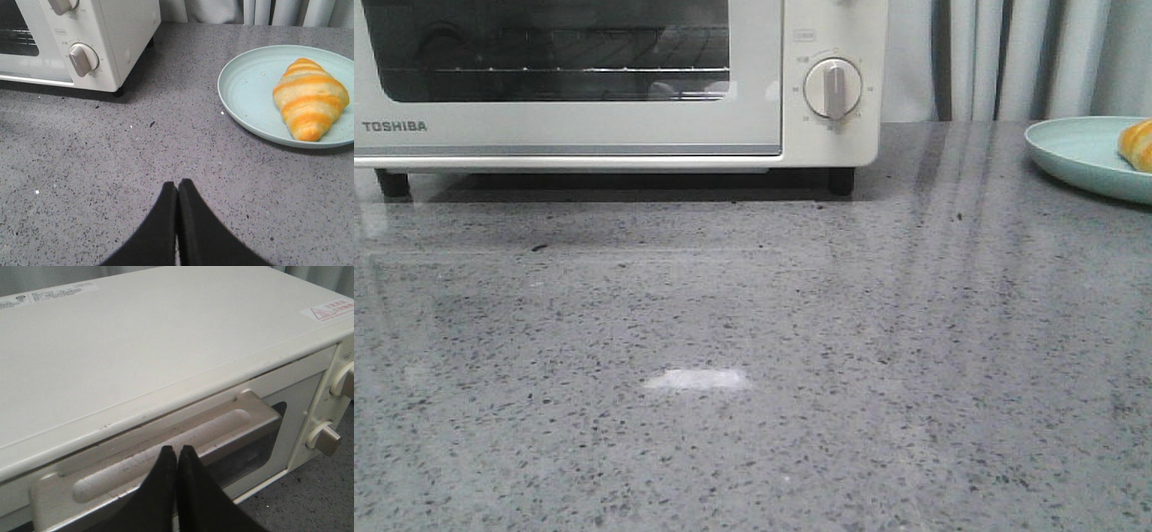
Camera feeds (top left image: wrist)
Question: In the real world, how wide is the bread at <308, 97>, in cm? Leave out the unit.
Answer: 7.9

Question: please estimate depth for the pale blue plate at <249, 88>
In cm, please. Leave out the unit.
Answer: 38.6

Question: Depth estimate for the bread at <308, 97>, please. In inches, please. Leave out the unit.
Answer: 12.0

